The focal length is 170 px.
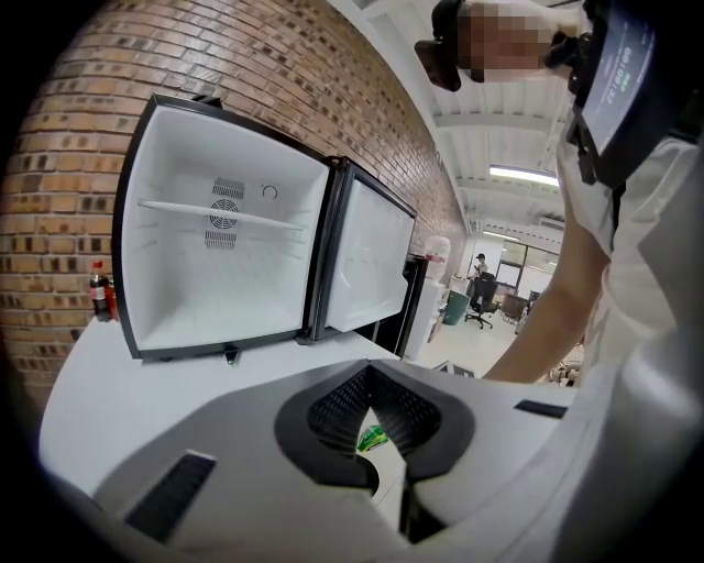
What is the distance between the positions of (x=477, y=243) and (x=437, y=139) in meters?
3.079

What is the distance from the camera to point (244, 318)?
1.208 feet

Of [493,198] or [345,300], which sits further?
[493,198]

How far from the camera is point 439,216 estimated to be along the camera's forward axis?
222.3 centimetres

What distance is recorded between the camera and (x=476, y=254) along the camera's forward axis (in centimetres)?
369.4

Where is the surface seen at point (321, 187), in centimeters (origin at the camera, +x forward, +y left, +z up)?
(36.3, 9.5, 21.5)

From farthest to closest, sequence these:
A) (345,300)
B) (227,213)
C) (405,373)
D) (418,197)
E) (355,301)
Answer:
(418,197)
(355,301)
(345,300)
(227,213)
(405,373)

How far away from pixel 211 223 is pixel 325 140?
633mm

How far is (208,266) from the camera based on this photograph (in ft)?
1.197

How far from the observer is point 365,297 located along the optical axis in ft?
1.737

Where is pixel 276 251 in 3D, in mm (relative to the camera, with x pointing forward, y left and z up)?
(495, 272, 83)

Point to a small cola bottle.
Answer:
(100, 290)

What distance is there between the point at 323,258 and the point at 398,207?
12.78 inches

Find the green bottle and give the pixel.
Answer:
[371, 439]

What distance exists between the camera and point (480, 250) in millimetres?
3652

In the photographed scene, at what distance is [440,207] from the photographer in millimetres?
2167

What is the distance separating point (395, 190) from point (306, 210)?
104.6 centimetres

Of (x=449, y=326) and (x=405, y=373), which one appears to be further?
(x=449, y=326)

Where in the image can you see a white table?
[132,385]

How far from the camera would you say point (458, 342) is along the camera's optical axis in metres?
2.062
